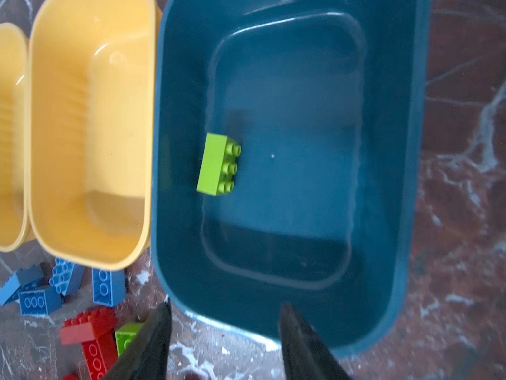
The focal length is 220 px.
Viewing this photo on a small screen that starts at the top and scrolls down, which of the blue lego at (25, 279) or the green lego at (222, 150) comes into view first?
the green lego
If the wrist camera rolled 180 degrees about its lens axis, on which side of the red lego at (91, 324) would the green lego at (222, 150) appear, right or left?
left
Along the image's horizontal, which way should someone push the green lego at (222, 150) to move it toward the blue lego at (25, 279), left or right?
left
